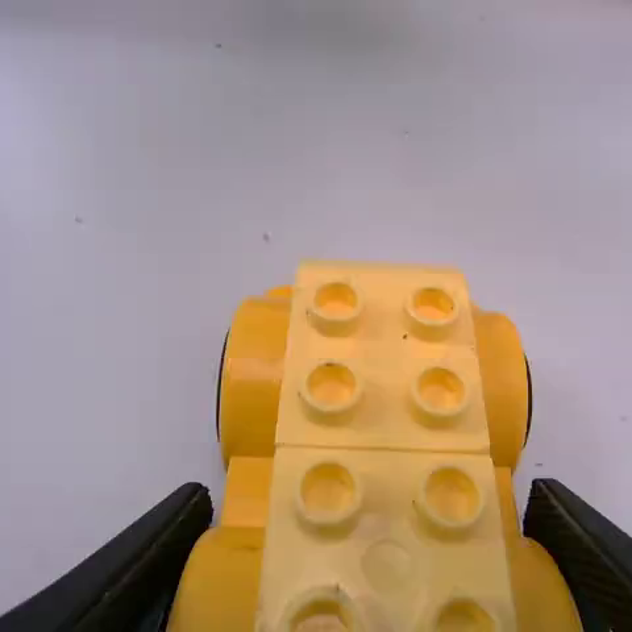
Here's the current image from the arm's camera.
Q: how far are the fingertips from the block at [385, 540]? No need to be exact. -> About 3 centimeters from the block at [385, 540].
